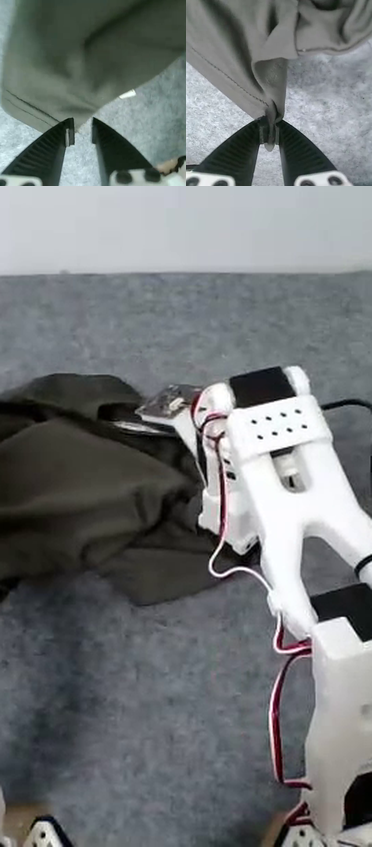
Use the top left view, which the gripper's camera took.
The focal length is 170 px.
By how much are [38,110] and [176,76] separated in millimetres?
139

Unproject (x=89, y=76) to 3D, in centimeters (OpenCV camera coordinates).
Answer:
(-0.3, -1.5, 15.8)

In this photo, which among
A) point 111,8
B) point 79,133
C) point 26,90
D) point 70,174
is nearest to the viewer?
point 111,8

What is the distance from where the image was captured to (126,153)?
94 millimetres

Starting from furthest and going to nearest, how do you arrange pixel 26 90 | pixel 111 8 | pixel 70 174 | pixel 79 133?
1. pixel 70 174
2. pixel 79 133
3. pixel 26 90
4. pixel 111 8

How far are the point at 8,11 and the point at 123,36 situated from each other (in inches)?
3.63

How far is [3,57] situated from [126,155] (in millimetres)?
121

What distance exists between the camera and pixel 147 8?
5.56 inches

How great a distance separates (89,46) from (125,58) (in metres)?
0.034

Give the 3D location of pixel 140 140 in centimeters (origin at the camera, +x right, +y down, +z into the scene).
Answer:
(5.6, 5.7, 21.2)

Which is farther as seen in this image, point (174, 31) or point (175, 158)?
point (175, 158)

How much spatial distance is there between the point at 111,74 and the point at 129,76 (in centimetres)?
1.8

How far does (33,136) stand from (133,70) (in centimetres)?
12.3

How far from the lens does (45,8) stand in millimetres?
130

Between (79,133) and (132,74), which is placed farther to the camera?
(79,133)

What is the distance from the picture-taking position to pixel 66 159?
20.8 centimetres

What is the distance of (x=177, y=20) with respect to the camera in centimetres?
15.0

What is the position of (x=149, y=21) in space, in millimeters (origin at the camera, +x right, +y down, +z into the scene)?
(45, -58, 145)

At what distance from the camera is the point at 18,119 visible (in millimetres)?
172

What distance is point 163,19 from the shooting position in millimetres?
147

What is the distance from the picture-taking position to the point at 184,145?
22.8cm

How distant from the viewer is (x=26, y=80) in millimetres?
153

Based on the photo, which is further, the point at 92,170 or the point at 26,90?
the point at 92,170
